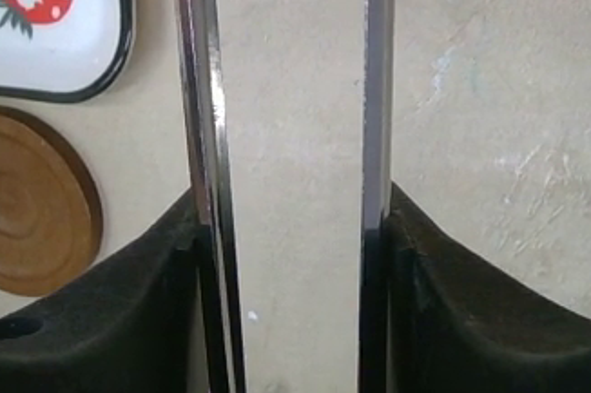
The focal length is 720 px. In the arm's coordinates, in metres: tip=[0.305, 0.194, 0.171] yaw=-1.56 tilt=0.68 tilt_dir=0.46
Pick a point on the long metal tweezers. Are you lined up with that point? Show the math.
Long metal tweezers: pixel (205, 171)
Where the gripper would land if lowered straight down: (424, 52)
Error right in the picture ≈ -0.002 m
Error up in the picture ≈ 0.018 m, ignoring height (the point only appears below the landing spot because of the viewpoint)
Picture right, in the arm's axes = (cos(yaw), sin(yaw)) = (cos(-1.56), sin(-1.56)) = (0.011, -1.000)
Picture up, in the arm's axes = (-sin(yaw), cos(yaw)) = (1.000, 0.011)
Move = error right × picture right + error up × picture up = -0.002 × (0.011, -1.000) + 0.018 × (1.000, 0.011) = (0.018, 0.002) m
Target = tip + move = (0.305, 0.194) + (0.018, 0.002) = (0.323, 0.196) m
Length of the move = √(0.018² + 0.002²) = 0.018 m
Lined up (within 0.02 m)? 0.018 < 0.02, so yes
